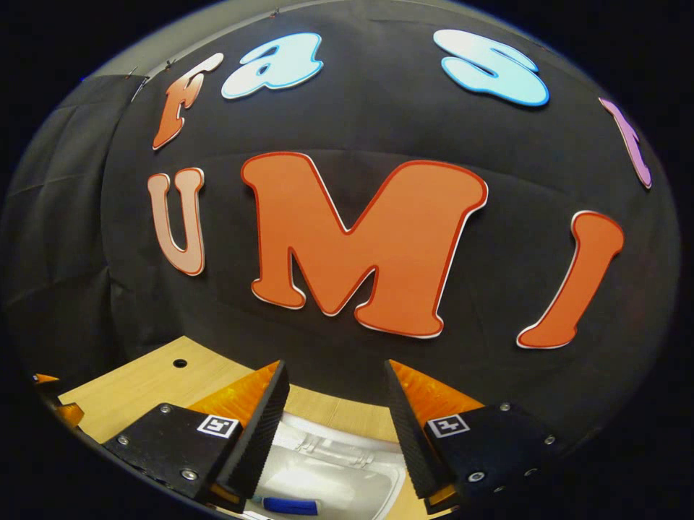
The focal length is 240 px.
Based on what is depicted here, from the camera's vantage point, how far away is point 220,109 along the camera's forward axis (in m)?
0.282

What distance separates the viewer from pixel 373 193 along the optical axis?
262 mm

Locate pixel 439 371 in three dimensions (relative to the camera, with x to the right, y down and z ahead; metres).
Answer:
(0.165, 0.220, 0.338)

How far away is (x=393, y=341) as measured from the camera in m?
0.340

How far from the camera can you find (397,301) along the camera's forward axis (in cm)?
30.5

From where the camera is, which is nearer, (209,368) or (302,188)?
(302,188)

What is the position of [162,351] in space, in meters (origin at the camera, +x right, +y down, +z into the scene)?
(-0.621, 0.349, 0.532)

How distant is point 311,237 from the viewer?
309 mm

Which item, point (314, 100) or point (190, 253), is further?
point (190, 253)

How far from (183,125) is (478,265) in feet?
2.006

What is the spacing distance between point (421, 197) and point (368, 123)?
12.3cm

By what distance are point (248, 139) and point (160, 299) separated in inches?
25.39

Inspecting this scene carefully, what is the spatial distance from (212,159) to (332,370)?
1.678 feet

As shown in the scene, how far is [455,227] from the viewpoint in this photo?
0.244m

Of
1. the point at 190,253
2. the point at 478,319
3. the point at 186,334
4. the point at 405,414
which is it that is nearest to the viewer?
the point at 405,414

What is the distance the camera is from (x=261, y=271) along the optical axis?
1.210 feet

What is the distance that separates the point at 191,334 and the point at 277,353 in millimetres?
399

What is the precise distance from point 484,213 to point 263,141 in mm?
318

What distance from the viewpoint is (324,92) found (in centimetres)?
23.4

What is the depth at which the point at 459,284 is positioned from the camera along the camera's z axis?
27.2cm

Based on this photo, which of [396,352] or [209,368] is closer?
[396,352]

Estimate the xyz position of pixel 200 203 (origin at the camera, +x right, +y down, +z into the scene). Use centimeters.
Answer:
(-27.6, -12.5, 36.3)

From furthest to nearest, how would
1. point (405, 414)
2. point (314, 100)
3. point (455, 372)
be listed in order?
1. point (455, 372)
2. point (314, 100)
3. point (405, 414)
